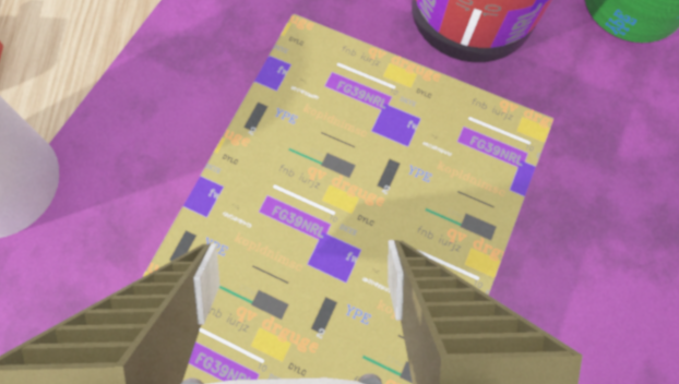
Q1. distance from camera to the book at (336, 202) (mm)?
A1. That's 215 millimeters.

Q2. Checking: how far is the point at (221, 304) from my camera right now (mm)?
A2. Somewhere near 205 millimeters.

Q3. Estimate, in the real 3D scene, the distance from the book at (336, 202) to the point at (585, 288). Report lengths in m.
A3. It's about 0.120 meters.

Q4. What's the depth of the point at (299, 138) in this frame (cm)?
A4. Roughly 22.3 centimeters from the viewpoint.

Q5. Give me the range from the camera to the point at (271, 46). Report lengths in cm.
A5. The camera is 26.7 centimeters from the point at (271, 46).

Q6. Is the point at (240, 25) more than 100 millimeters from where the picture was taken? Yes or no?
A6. yes

